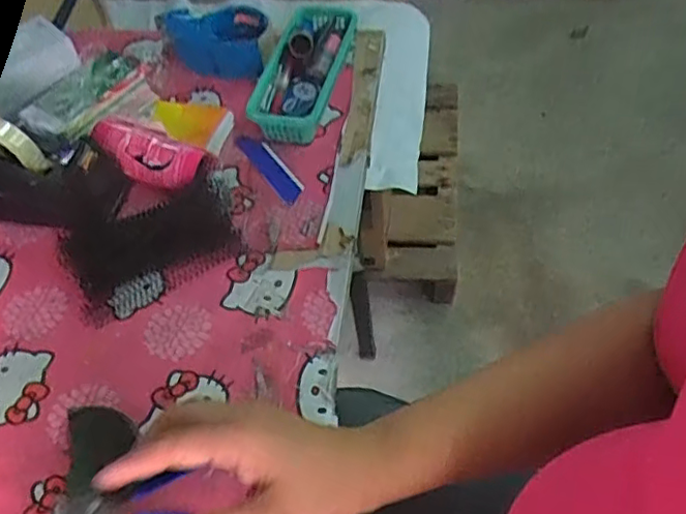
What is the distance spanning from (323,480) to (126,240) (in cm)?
45.6

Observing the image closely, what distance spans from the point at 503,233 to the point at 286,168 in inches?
32.31

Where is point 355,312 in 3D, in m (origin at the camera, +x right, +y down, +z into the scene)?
(0.025, 0.111, 1.266)

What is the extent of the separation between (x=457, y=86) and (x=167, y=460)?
1.55 m

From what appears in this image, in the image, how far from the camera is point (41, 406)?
60.5 centimetres

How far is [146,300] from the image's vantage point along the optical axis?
26.01 inches

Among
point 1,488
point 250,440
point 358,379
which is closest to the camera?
point 250,440

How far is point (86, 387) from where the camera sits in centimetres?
61.1

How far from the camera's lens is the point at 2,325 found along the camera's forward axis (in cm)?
66.0

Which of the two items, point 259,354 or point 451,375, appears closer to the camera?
point 259,354

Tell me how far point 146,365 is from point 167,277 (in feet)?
0.33

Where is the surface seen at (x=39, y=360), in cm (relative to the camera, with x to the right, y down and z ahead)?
(-29.9, 10.2, 63.1)

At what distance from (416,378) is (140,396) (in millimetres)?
847

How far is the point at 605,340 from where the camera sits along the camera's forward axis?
0.40 meters

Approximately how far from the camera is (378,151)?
119.4cm

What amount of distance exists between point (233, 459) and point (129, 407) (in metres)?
0.30

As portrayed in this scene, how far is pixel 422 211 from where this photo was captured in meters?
1.50

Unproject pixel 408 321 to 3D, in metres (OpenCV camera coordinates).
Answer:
(0.146, 0.144, 1.424)

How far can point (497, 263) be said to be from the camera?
1.43 m

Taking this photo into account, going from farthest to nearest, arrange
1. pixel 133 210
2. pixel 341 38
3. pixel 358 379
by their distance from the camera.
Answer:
pixel 358 379 > pixel 341 38 > pixel 133 210

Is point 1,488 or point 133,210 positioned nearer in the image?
point 1,488

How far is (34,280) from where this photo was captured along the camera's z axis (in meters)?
0.69

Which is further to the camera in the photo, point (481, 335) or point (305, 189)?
point (481, 335)
